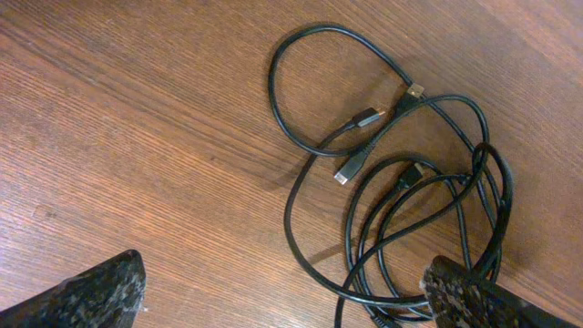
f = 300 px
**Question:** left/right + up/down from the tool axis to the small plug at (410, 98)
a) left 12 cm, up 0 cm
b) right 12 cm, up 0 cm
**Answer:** b

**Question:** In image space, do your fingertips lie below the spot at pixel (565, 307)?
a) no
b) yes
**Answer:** a

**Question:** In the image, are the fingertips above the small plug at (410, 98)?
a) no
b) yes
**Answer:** a

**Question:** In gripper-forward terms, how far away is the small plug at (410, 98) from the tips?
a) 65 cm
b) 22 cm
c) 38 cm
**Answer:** b

